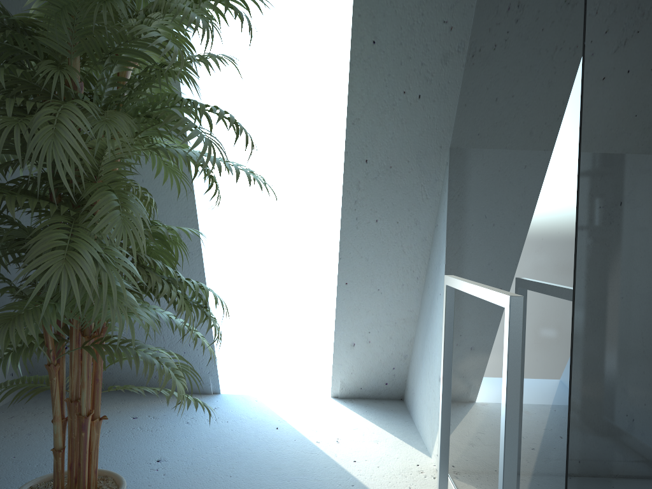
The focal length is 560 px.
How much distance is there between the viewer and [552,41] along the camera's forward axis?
132 cm

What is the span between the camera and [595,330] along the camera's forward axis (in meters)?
2.39

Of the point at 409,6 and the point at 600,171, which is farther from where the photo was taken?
the point at 600,171

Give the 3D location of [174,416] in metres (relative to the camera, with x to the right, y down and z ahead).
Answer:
(-0.80, 0.90, 2.96)

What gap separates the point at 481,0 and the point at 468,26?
0.13m

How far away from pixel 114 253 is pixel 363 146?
54.8 inches

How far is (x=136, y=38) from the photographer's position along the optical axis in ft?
4.42

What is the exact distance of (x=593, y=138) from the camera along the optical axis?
92.3 inches

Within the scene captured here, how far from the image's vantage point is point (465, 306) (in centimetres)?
202

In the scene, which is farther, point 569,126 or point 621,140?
point 621,140

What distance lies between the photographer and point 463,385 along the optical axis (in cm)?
202

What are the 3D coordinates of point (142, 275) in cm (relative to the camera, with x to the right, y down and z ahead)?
(-49, 8, 151)

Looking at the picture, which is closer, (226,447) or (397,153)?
(397,153)

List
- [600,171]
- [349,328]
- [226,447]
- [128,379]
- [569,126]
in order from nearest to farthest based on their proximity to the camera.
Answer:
[569,126] < [600,171] < [226,447] < [349,328] < [128,379]

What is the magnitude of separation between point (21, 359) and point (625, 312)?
3.15 meters

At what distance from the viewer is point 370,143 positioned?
2375mm

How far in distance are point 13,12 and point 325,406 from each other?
2.41 m

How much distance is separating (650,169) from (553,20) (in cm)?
138

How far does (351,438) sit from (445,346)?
1168mm

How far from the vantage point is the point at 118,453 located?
8.03ft

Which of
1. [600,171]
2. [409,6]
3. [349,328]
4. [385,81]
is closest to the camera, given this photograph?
[409,6]

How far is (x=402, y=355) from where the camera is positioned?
317 centimetres

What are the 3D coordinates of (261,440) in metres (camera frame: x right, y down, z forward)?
(-0.31, 0.92, 2.67)
